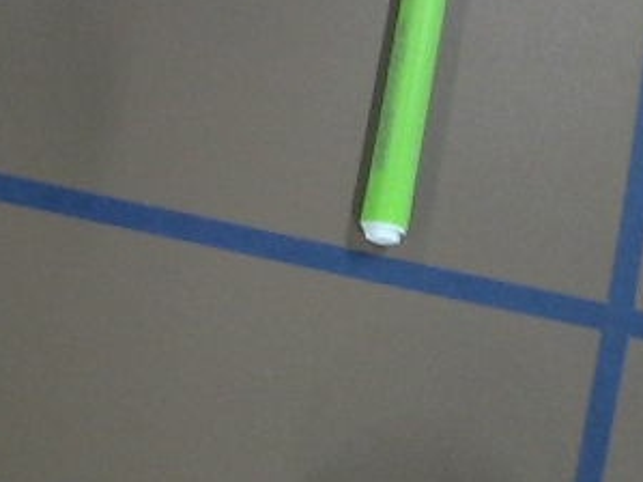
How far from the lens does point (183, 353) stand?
343 millimetres

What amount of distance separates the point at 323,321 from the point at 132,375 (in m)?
0.069

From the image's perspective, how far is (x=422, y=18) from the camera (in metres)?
0.358

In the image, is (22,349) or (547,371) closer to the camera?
(22,349)

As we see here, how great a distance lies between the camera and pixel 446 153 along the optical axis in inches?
14.46

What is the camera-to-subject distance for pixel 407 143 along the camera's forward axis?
353 millimetres

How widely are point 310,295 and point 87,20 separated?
126mm

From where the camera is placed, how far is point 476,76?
372 mm

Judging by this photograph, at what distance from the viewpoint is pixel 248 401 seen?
346 mm

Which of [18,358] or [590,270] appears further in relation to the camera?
[590,270]

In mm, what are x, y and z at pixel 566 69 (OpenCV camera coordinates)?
(88, -62, 378)

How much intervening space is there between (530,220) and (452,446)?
0.278ft

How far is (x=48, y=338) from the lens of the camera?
335 millimetres

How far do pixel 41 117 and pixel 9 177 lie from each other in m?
0.024

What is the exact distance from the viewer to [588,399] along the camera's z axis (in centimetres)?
36.8

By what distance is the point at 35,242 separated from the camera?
13.28 inches

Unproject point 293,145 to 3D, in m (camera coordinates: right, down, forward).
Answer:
(-0.010, -0.034, 0.357)

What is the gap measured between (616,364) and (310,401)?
4.32 inches

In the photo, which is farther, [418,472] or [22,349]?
[418,472]

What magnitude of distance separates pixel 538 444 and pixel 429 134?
0.379 feet

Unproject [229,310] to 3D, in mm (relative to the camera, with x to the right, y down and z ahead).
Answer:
(-32, 24, 348)
